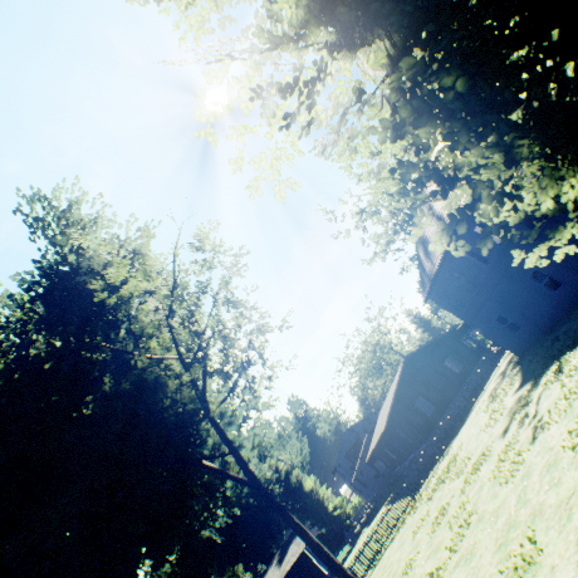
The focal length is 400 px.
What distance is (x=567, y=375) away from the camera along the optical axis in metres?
13.0

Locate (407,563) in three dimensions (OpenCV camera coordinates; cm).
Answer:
(522, 1186, 1747)

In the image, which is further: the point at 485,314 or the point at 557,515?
the point at 485,314

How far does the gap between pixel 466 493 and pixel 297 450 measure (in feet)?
186

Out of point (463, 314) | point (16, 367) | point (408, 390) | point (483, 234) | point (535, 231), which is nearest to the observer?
point (483, 234)

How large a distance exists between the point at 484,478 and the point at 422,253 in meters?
16.6

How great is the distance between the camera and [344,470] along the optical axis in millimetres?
64121

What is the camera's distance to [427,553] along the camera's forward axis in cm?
1540

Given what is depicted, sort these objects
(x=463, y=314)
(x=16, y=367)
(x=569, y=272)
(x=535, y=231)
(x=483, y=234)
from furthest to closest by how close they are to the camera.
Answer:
(x=463, y=314), (x=16, y=367), (x=569, y=272), (x=535, y=231), (x=483, y=234)

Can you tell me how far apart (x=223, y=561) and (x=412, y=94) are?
6379 centimetres

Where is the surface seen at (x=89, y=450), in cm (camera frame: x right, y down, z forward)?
(-809, 661, 1766)

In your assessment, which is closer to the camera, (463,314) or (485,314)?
(485,314)

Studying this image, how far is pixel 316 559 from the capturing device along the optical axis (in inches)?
1858

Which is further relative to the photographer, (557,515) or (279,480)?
(279,480)

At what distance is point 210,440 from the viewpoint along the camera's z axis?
2644 centimetres

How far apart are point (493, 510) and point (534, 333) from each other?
14.2m

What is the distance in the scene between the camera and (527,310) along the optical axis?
21502 mm

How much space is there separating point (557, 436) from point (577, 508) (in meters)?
3.61

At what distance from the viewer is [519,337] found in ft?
77.2

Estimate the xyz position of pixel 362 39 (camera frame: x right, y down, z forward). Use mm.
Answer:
(495, -1656, 2569)

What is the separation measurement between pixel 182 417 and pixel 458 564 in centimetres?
1532

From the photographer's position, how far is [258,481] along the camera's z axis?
64.5 feet

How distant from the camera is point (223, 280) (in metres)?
22.6
